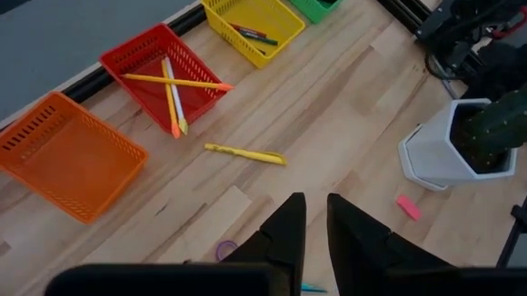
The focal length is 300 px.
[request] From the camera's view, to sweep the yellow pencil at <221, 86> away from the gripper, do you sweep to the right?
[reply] No.
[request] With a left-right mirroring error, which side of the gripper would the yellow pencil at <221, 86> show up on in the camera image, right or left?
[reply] Right.
